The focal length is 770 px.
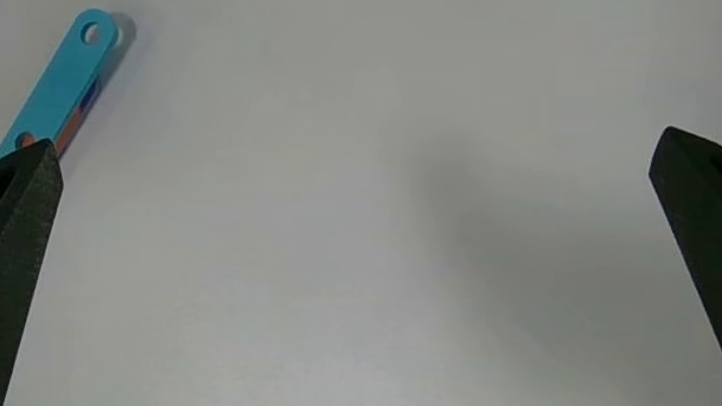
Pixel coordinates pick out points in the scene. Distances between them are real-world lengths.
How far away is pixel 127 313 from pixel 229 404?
52 millimetres

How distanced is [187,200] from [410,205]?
0.272 feet

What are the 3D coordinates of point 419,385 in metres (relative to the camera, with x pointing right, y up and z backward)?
(0.018, -0.059, -0.252)

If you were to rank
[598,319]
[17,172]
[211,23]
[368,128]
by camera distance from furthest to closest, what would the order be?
1. [211,23]
2. [368,128]
3. [598,319]
4. [17,172]

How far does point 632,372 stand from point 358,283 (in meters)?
0.089

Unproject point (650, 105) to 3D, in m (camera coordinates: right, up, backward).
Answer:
(0.090, 0.031, -0.251)

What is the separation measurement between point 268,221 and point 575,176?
0.104 m

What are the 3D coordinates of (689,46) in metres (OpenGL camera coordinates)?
(0.103, 0.049, -0.251)

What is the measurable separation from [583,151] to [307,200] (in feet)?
0.305

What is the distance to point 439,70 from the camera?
0.268 meters

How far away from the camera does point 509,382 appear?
0.808 ft

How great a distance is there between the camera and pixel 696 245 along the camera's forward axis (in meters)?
0.117

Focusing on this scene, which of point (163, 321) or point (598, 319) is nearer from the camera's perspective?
point (598, 319)

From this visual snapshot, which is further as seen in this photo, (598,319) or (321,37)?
(321,37)

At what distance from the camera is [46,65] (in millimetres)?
307

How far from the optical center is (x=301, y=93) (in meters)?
0.279

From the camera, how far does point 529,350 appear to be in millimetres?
247

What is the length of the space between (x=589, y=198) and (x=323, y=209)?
8.8 cm

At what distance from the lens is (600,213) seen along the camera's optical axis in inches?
9.79

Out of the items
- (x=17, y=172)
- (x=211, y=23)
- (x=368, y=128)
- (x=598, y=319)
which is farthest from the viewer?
(x=211, y=23)

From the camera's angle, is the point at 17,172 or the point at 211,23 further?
the point at 211,23

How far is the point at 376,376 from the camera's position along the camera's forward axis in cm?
25.6

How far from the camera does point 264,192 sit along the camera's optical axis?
276 mm
